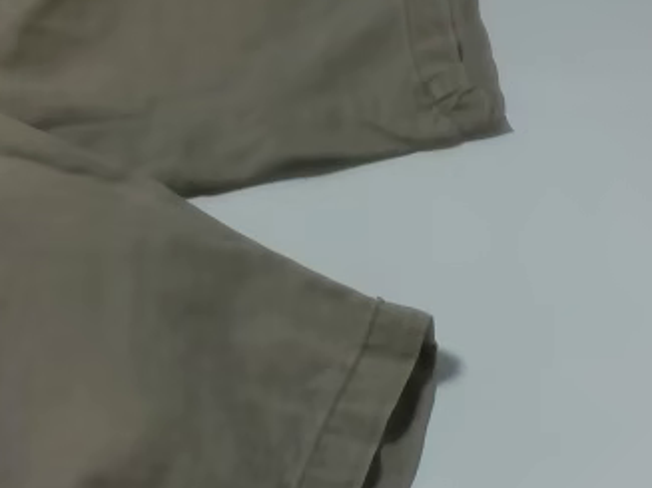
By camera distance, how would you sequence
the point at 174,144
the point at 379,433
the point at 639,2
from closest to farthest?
1. the point at 379,433
2. the point at 174,144
3. the point at 639,2

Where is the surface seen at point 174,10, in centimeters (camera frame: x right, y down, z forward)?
(-6.8, -10.5, 54.5)

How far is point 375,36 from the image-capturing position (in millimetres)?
541

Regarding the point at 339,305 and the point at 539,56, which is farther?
the point at 539,56

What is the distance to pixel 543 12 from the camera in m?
0.579

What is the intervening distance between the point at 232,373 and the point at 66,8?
20.7 centimetres

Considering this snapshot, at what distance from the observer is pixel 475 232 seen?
48.5 centimetres

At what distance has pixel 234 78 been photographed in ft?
1.734

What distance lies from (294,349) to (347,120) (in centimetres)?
12.3

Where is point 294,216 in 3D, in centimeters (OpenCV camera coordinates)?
(-1.3, -1.1, 48.7)

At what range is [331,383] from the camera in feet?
1.404

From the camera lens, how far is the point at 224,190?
0.495 meters

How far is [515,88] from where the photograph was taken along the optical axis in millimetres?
543

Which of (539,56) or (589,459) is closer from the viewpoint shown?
(589,459)

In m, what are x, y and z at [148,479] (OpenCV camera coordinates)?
(-0.059, 0.078, 0.396)

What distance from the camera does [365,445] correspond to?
415 mm

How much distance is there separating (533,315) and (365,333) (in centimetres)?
6.7

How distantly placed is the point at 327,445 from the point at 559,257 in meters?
0.129

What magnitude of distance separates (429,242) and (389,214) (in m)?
0.021

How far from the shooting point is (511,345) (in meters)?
0.449

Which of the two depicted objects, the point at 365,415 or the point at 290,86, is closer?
the point at 365,415

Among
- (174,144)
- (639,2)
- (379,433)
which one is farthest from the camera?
(639,2)

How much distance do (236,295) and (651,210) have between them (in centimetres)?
17.7
